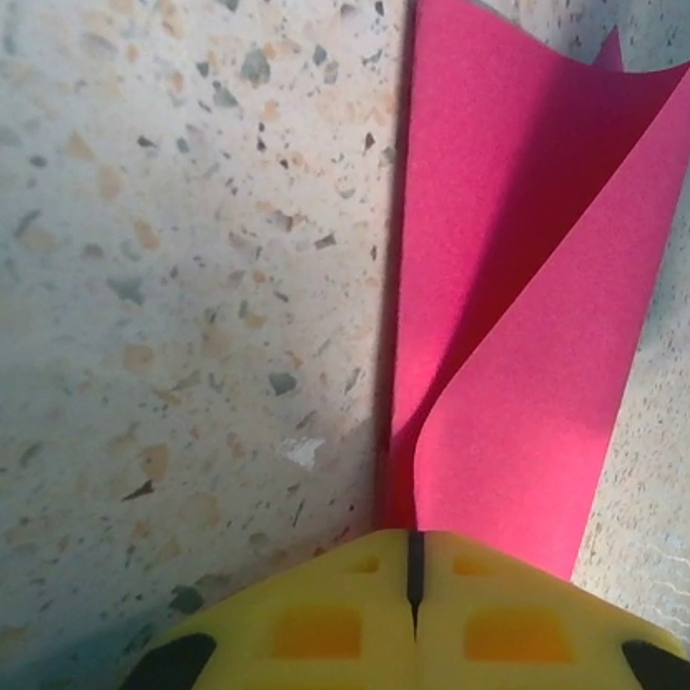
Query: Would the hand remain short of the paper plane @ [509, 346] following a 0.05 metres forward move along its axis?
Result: No.
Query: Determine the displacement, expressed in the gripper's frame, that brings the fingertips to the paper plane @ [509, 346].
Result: Right 15 millimetres, up 21 millimetres, forward 27 millimetres.
